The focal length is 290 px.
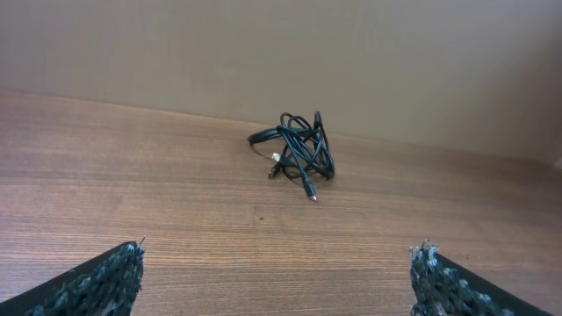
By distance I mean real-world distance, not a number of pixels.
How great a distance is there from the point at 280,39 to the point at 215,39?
12.4cm

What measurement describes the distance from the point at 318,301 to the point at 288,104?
0.43 meters

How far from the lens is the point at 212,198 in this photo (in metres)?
0.38

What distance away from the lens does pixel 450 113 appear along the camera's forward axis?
713 mm

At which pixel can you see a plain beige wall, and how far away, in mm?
[262,53], 561 mm

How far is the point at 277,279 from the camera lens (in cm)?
29.4

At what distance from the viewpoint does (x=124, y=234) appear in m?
0.30

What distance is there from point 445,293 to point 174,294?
0.800 ft

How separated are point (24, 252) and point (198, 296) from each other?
16.5 centimetres

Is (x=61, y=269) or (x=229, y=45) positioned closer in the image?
(x=61, y=269)

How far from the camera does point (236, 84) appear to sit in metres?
0.58

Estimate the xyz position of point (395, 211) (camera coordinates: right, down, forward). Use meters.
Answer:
(0.180, 0.084, 0.449)

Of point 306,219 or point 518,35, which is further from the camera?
point 518,35

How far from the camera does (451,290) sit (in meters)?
0.07

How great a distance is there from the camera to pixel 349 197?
454 millimetres

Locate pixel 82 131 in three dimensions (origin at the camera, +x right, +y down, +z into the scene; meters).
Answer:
(-0.317, -0.044, 0.449)

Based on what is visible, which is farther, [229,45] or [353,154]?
[353,154]

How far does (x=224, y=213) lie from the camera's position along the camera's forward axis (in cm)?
36.1
